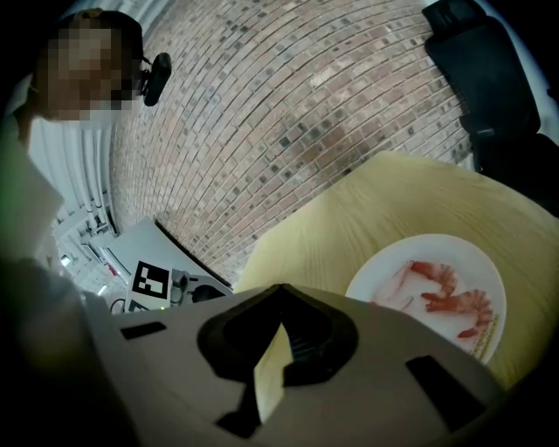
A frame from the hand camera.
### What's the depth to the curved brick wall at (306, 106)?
45.7 cm

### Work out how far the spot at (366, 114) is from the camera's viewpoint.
41.9 cm

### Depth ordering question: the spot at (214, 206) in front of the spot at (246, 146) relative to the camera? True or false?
false

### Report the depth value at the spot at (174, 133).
59.4 cm

